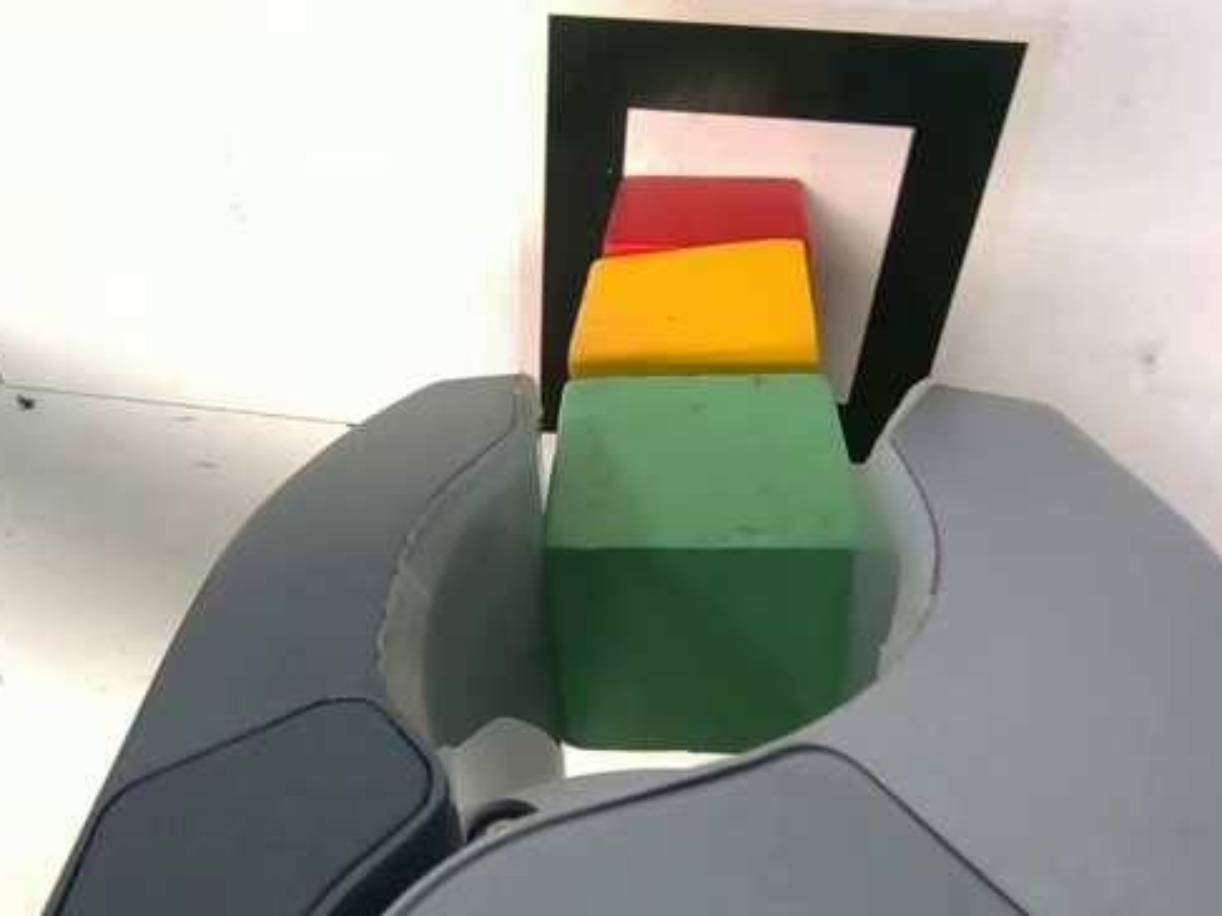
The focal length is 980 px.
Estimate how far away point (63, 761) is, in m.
0.403
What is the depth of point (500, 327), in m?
0.251
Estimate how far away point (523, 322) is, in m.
0.249
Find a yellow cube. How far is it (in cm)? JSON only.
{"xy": [723, 309], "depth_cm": 16.8}
